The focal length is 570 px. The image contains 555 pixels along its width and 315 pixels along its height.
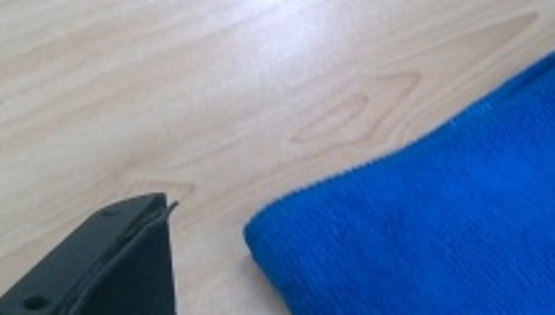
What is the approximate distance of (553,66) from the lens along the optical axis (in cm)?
20.3

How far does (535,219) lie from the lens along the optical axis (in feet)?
0.564

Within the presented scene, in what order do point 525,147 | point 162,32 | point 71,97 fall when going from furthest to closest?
point 162,32
point 71,97
point 525,147

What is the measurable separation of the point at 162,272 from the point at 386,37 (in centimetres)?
17.4

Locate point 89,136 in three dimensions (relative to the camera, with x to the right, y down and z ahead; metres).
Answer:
(-0.064, -0.007, 0.202)

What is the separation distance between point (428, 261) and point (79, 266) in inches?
4.50

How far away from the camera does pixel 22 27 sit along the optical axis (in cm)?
23.6

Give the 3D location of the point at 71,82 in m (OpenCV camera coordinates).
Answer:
(-0.075, -0.027, 0.218)

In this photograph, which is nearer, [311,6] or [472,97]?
[472,97]

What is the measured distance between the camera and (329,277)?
154mm

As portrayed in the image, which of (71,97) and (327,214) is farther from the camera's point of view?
(71,97)

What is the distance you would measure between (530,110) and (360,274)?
9.4 centimetres

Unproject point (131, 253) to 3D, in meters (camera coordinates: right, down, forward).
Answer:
(-0.020, 0.013, 0.079)

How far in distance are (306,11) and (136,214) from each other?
17.6 cm

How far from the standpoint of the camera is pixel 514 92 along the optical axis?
0.205 metres

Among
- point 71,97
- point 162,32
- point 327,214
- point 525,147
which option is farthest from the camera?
point 162,32

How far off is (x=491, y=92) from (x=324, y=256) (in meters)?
0.098

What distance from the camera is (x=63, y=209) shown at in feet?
0.601

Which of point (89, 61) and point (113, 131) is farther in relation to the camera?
point (89, 61)

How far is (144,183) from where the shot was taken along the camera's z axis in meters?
0.190

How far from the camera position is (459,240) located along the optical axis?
6.58 inches

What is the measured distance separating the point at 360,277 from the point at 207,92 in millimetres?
96

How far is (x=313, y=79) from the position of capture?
220 millimetres
